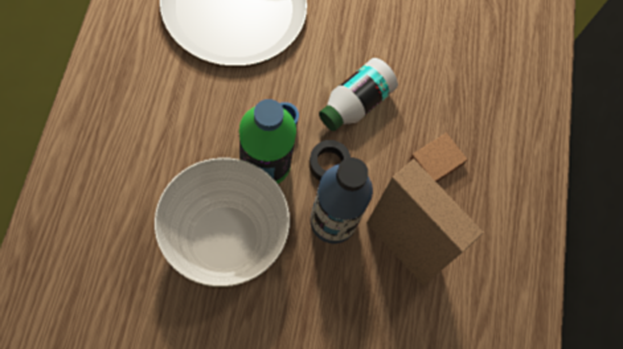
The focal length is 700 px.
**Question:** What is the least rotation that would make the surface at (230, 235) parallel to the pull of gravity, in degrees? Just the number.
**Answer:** 90

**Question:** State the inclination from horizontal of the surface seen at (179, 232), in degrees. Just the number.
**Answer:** 57

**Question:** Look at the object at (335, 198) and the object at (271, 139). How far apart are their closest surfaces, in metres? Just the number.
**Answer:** 0.049

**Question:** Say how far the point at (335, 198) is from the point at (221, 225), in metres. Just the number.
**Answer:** 0.171

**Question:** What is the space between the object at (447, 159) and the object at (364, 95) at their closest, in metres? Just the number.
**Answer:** 0.073

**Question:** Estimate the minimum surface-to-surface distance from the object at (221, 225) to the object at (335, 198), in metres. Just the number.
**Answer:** 0.030

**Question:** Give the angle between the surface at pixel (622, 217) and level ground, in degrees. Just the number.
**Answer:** 90

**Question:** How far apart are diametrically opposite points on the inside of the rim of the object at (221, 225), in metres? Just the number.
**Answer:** 0.135

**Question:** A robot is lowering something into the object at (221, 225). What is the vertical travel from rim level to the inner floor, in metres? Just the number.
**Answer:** 0.071

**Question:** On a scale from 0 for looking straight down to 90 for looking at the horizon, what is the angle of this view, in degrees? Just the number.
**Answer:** 21

